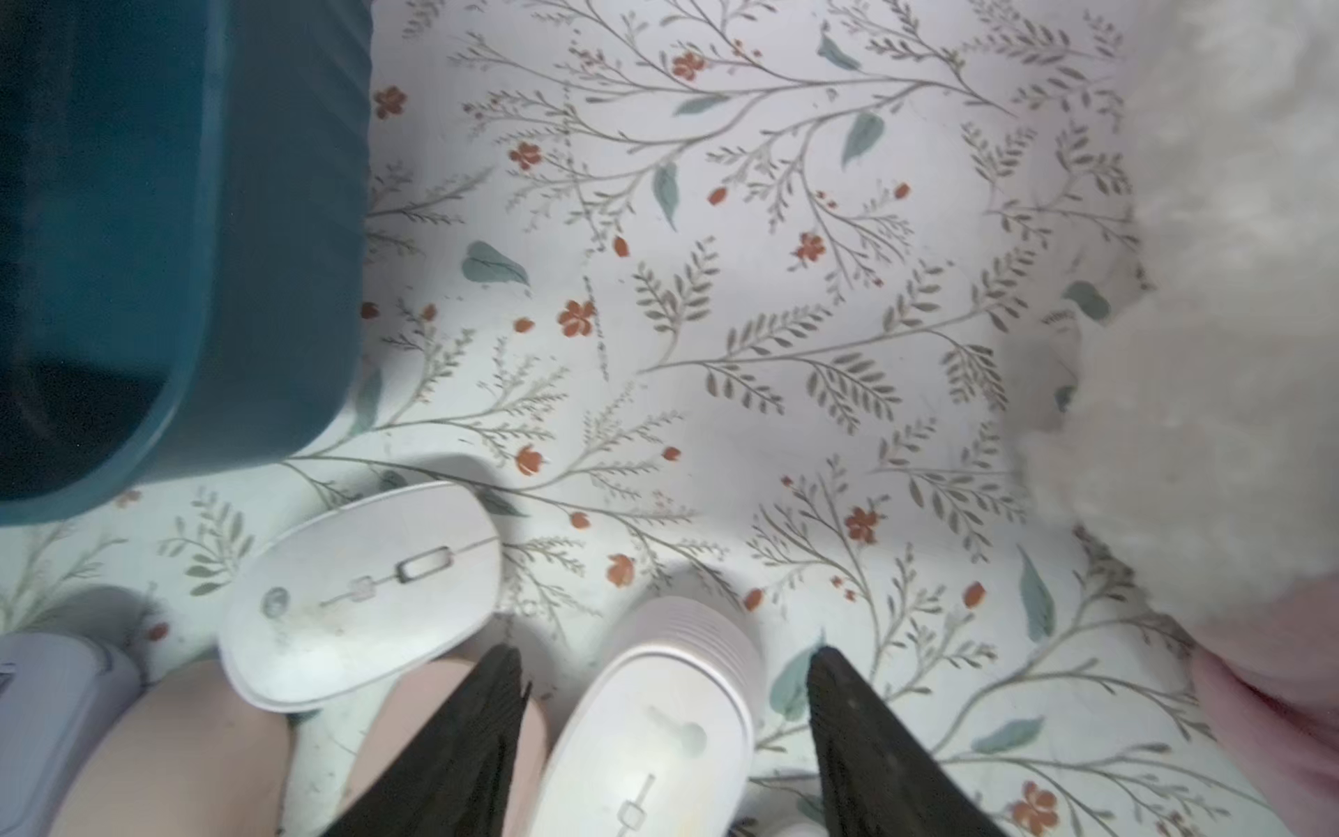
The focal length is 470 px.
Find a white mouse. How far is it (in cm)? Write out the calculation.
Pixel: (374, 585)
Opposite edges: (326, 513), (390, 675)
Span in pixels = sqrt((390 - 326)^2 + (675 - 513)^2) = 174 px
Real span ≈ 5.6 cm
Depth = focal length * real span / span in pixels = 470 * 5.6 / 174 = 15.1 cm
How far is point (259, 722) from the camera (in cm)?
16.5
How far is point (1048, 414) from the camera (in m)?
0.195
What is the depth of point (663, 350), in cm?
20.3
